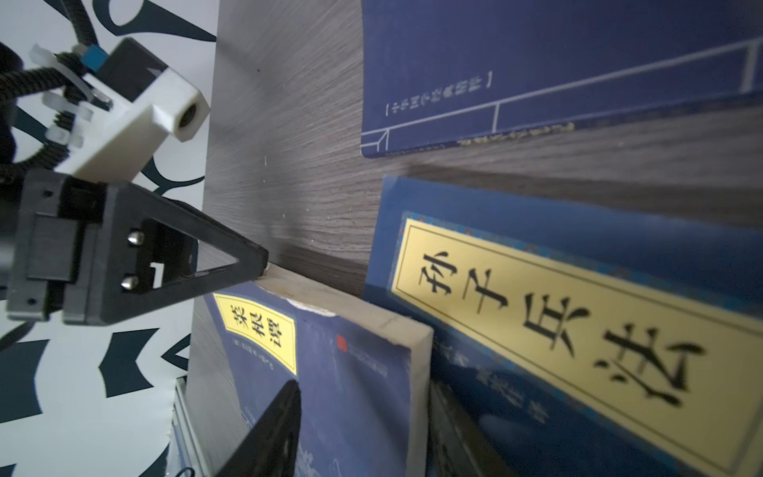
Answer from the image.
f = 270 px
Sweeping the label at x=655, y=356 away from the navy book at x=491, y=70 means moving it which way in the image, right or left?
right
To drag the label at x=655, y=356 toward the middle of the image, which side of it do you hold, right or left?
left
To touch the label at x=655, y=356, would the camera have to travel farther than the navy book at x=491, y=70 is from it?
no
Which answer, right or left, is the true side of the gripper where the navy book at x=491, y=70 sits in the camera view?
right
